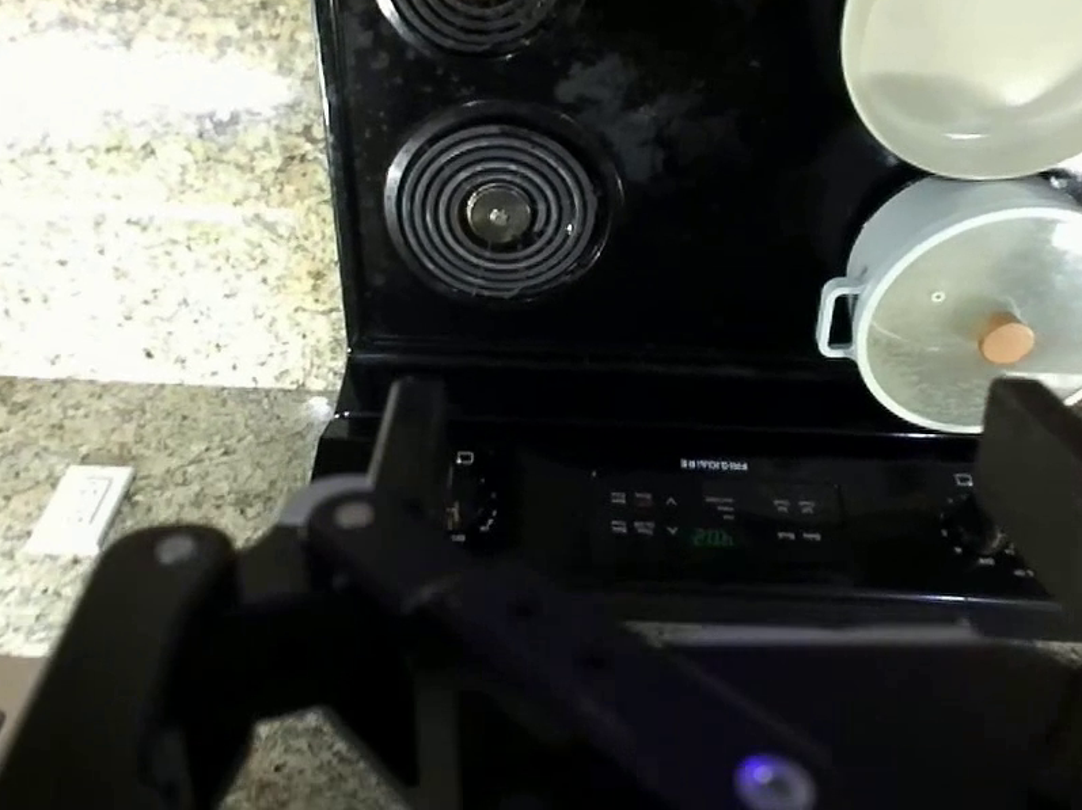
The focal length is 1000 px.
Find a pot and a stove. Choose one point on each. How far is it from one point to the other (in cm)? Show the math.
Pot: at (995, 289), depth ≈ 87.3 cm
Stove: at (610, 167), depth ≈ 93.0 cm
Difference in the image plane ≈ 35.3 cm
Depth difference = 93.0 - 87.3 = 5.7 cm
Straight-line distance = √(difference in the image plane² + depth difference²) = √(35.3² + 5.7²) = 35.8 cm
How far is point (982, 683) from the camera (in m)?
0.092
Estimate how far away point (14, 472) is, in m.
1.059
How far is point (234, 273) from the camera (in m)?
1.088
